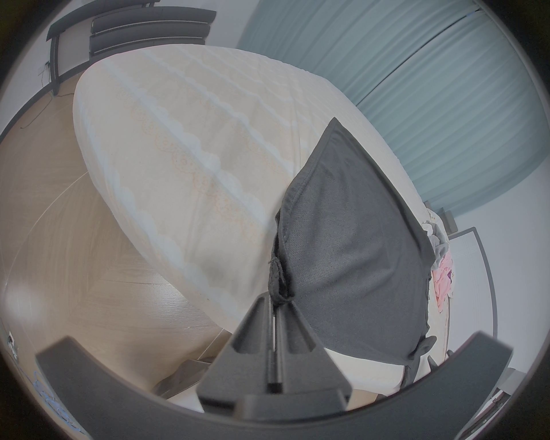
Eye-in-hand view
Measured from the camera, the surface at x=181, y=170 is 108 millimeters away.
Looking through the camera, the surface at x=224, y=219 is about 114 millimeters away.
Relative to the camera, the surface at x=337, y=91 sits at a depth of 792 millimeters.
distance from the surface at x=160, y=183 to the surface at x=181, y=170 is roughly 20 millimeters
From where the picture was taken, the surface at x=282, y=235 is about 126 millimeters away.
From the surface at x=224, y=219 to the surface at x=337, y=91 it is 1224 millimeters.
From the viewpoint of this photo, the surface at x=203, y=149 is 123 millimeters away.
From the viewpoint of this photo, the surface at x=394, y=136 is 1078 millimeters away.
